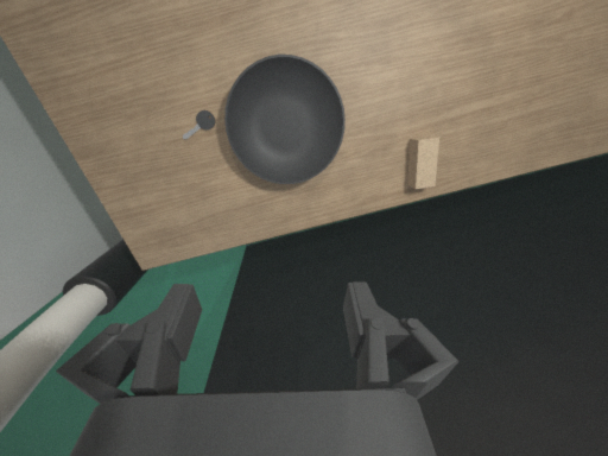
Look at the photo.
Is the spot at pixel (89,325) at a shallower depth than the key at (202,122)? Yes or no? No.
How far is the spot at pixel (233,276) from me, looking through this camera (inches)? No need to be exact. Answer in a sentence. The spot at pixel (233,276) is at a depth of 52 in.
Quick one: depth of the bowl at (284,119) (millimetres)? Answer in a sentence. From the viewpoint of this photo, the bowl at (284,119) is 382 mm away.
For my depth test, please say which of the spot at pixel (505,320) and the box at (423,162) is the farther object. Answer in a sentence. Comparing the spot at pixel (505,320) with the box at (423,162), the object at greater depth is the spot at pixel (505,320).
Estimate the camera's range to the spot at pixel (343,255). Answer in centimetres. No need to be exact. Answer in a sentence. The spot at pixel (343,255) lies at roughly 96 cm from the camera.
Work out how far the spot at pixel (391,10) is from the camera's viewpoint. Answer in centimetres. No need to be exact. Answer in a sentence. The z-distance from the camera to the spot at pixel (391,10) is 34 cm.
